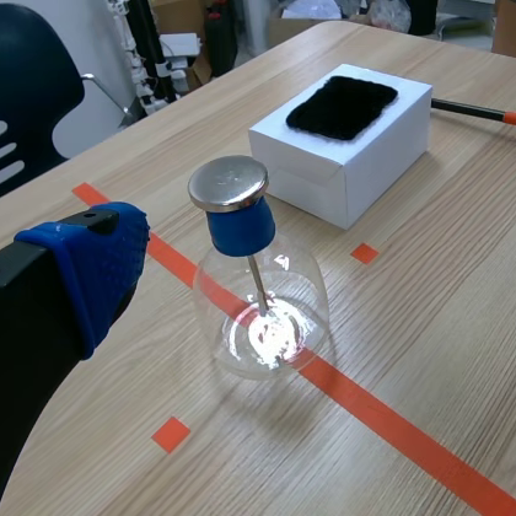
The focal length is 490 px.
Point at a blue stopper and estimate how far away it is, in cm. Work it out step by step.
Position in the image: (243, 232)
Edge pixels: (211, 238), (273, 222)
Size in the image = √((273 - 211)² + (238 - 222)²) = 64 px
Real size ≈ 3.8 cm
Distance = focal length · real size / size in the image = 490 · 3.8 / 64 = 29.1 cm
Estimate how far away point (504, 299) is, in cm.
38.0
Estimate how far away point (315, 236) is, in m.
0.455
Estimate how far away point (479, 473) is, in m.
0.290
